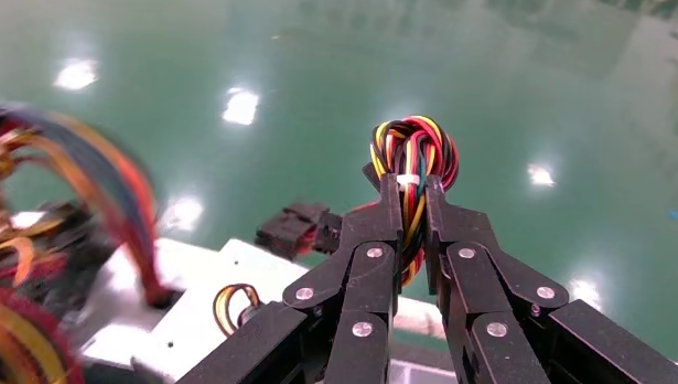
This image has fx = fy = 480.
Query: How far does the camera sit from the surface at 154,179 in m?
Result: Approx. 1.74m
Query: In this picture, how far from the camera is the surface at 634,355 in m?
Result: Approx. 0.08m
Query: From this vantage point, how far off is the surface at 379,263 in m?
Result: Approx. 0.11m
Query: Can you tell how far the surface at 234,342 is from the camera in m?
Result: Approx. 0.09m
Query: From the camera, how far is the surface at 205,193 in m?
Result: Approx. 1.72m
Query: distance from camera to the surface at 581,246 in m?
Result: Approx. 1.79m
